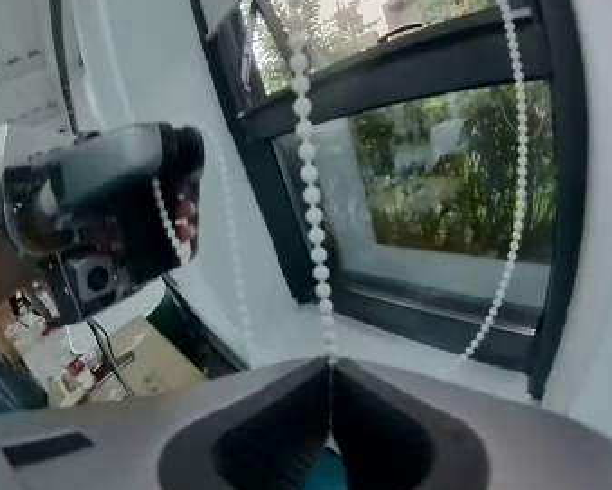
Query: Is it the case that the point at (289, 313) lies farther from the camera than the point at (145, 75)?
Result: yes
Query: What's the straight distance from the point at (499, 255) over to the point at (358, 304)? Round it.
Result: approx. 0.45 metres
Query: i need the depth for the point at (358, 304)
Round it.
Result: approx. 0.85 metres
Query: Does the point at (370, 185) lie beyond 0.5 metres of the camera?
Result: yes
